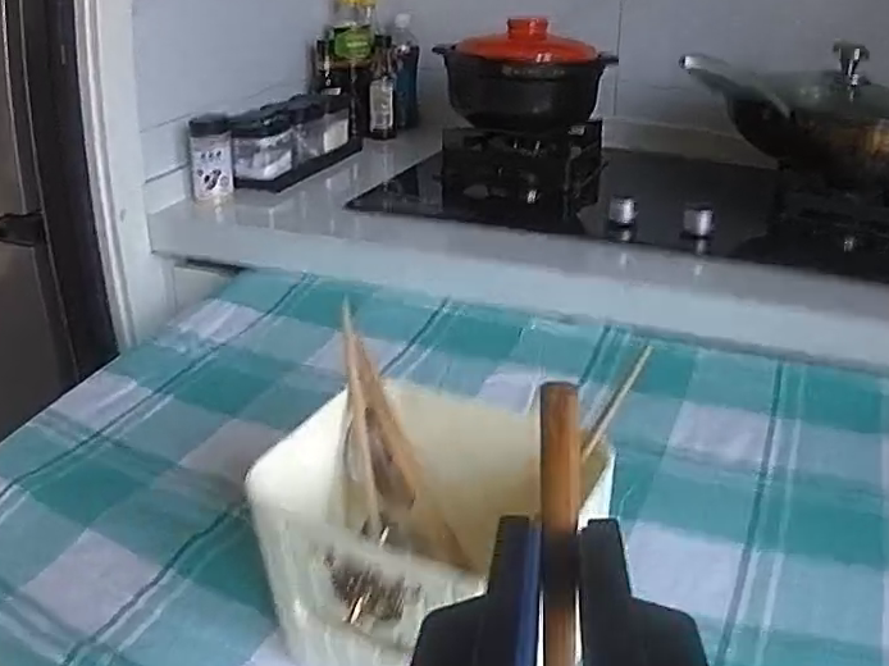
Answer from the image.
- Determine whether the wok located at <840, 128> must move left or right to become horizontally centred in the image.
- left
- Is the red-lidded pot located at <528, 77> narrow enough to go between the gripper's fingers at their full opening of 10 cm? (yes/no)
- no
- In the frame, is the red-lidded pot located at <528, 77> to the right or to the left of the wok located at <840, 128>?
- left
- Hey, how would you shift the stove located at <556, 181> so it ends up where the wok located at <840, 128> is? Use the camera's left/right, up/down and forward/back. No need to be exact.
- 32 cm to the right / 3 cm up / 18 cm back
